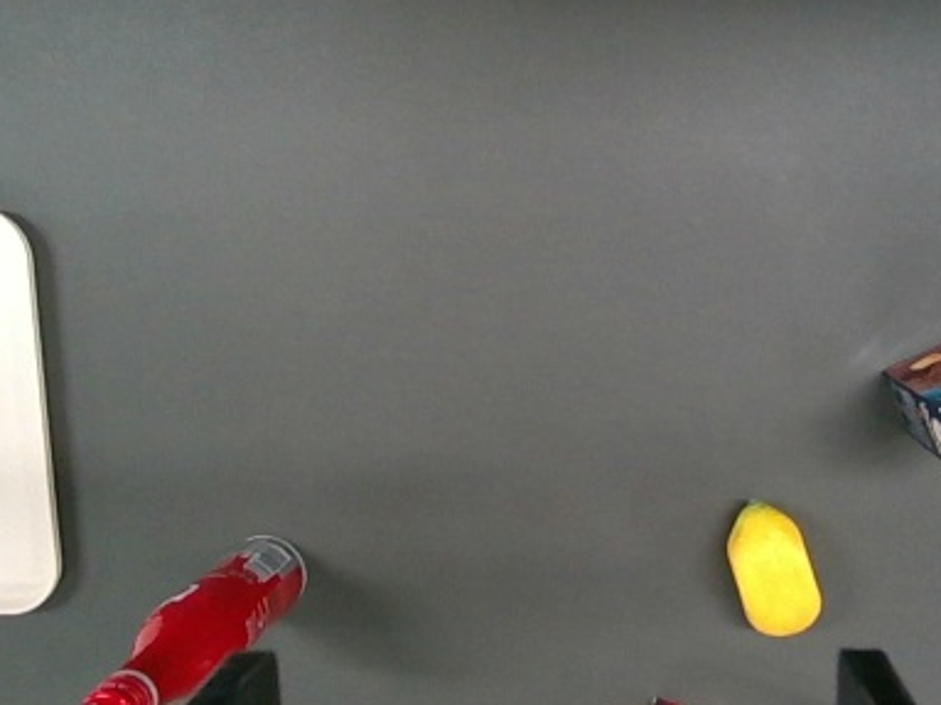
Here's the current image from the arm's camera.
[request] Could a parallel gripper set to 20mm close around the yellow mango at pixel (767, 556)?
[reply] no
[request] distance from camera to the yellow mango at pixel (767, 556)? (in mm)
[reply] It's 559mm away.
